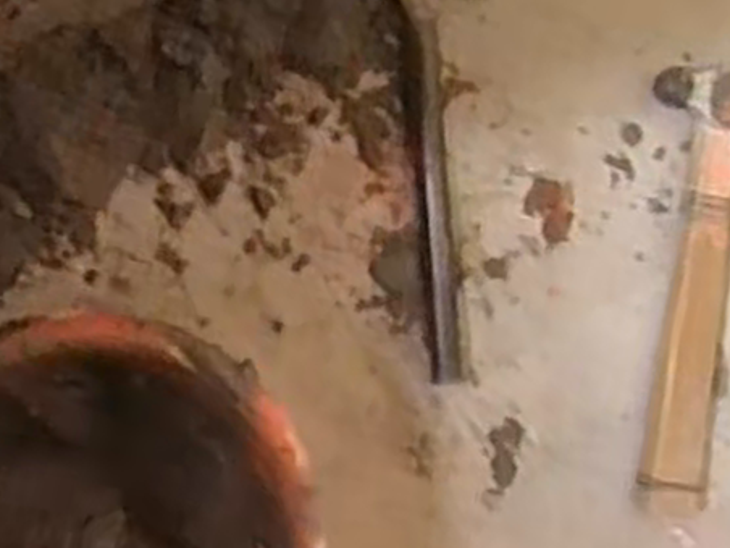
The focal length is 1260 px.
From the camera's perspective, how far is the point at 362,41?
771mm

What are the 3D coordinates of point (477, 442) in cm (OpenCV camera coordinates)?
(7.3, 10.9, 81.8)

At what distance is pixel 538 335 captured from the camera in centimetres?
82.1

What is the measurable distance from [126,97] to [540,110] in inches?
10.27

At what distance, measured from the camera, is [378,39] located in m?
0.771

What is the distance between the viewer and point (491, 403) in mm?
819

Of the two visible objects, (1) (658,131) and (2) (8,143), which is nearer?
(2) (8,143)

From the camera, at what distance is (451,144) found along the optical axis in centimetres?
79.2

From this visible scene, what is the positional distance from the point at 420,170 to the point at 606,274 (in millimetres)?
143

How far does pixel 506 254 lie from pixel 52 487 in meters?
0.315

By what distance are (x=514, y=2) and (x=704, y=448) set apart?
31.1cm

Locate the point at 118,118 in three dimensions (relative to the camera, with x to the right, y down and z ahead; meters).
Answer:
(-0.145, -0.091, 0.739)

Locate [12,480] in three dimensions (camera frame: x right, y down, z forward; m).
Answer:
(-0.194, 0.114, 0.689)

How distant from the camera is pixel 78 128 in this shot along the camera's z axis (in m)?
0.734

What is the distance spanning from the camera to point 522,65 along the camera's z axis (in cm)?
80.0

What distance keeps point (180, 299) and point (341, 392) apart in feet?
0.387

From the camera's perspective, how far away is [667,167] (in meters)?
0.816

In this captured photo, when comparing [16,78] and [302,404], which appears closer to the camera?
[16,78]

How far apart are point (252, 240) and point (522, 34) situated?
0.214 metres

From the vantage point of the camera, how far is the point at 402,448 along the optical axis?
80.8cm
